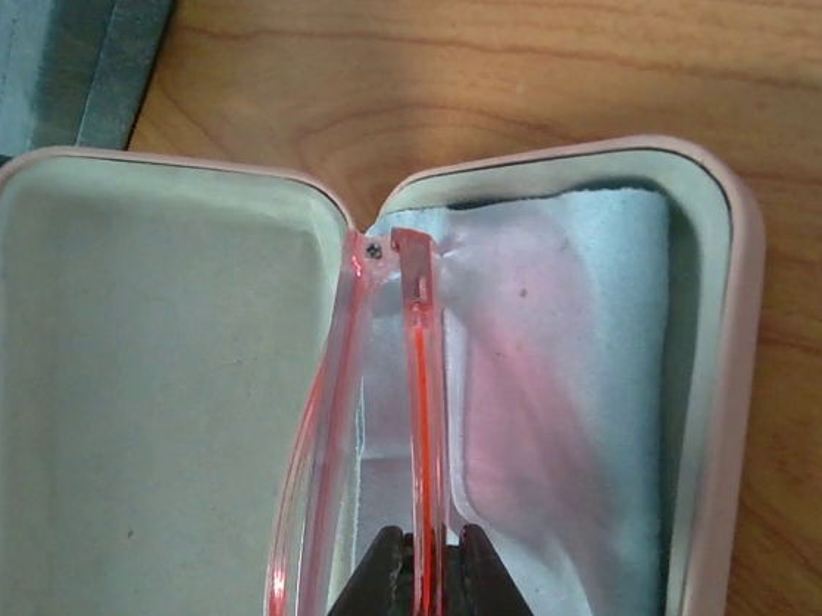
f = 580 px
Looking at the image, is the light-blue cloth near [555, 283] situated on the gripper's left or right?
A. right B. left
A
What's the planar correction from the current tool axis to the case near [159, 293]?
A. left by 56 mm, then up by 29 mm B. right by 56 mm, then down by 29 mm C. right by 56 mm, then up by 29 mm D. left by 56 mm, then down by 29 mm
A
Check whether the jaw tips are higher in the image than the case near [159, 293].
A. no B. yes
A
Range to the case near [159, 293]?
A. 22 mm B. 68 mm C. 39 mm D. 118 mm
D
